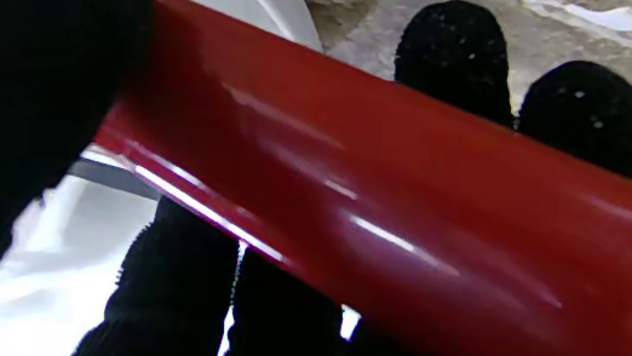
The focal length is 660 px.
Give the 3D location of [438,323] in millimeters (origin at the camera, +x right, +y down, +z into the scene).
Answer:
(16, 19, 92)

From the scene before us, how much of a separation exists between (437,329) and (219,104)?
0.139ft

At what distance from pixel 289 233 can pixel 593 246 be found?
3.9cm

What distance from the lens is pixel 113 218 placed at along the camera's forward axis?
0.615m

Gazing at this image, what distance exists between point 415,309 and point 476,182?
0.019 m

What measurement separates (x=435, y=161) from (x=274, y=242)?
26mm

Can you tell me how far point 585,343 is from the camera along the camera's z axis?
8.6 cm

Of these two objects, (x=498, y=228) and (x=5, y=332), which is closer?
(x=498, y=228)

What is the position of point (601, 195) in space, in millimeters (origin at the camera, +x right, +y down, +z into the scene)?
(36, 2, 90)

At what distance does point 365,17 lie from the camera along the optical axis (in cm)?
22.6

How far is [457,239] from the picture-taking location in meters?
0.089

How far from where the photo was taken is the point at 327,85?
3.81 inches

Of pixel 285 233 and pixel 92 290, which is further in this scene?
pixel 92 290

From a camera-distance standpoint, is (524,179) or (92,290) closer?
(524,179)

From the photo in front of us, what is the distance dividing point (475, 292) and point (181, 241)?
6.4 centimetres

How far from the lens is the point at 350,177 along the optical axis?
92 mm

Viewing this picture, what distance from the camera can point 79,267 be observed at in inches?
23.60

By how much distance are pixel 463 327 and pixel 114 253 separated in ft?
1.799

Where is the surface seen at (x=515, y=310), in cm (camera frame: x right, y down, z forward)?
(2.4, 1.6, 8.8)

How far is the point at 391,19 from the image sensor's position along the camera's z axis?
8.80 inches

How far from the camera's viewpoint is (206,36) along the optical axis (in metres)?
0.098
